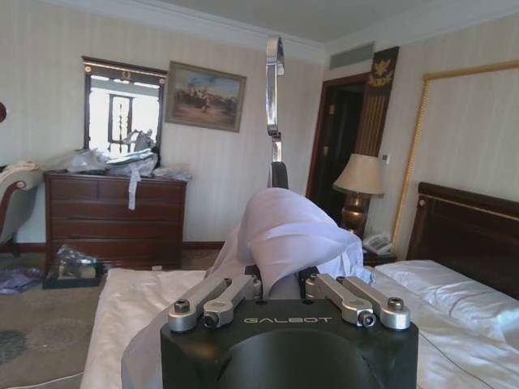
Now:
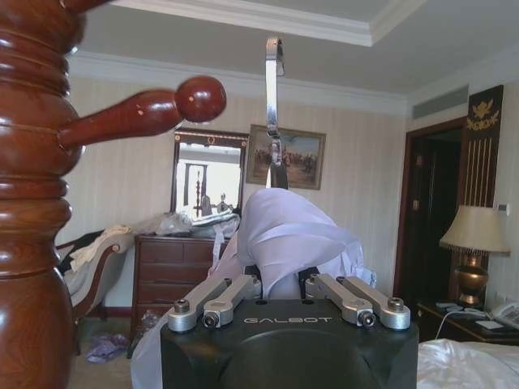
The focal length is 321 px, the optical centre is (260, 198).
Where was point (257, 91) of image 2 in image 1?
[176, 24]
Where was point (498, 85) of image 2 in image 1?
[395, 46]
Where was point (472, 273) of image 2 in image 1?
[354, 211]
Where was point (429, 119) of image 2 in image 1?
[342, 71]
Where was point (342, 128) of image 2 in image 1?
[263, 72]
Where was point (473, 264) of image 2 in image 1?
[356, 204]
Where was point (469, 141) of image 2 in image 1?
[369, 96]
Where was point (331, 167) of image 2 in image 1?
[250, 110]
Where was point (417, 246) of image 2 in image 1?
[323, 188]
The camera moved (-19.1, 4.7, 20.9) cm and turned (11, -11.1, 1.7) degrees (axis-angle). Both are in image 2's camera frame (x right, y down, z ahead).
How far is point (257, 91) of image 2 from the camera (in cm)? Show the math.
Match in image 1: (176, 24)
Lens distortion: small
Corrected for the turn = (176, 24) rotated by (-11, 11.1, -1.7) degrees = (240, 102)
Parallax in x = 240 - 257 = -17 px
Pixels from centre = 240 - 260 = -20 px
Depth = (focal length × move right - pixels from centre × move ahead) / parallax = (321 × (-19.1) - (-20) × 20.9) / (-17) = (-6131.1 - (-418)) / (-17) = -5713.1 / (-17) = 336.1 cm
